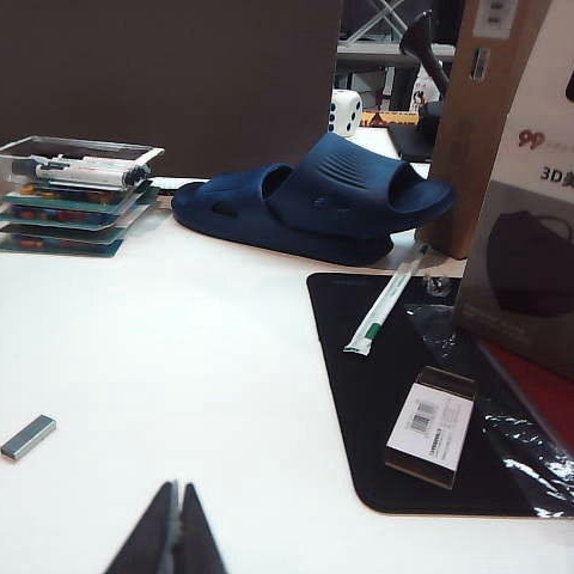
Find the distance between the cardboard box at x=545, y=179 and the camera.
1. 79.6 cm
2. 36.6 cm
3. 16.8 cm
2
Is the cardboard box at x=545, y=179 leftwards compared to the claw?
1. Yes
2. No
2
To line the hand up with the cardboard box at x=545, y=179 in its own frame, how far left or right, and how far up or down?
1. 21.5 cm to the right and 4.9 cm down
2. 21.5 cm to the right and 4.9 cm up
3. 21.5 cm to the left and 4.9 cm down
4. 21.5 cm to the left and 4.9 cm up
1
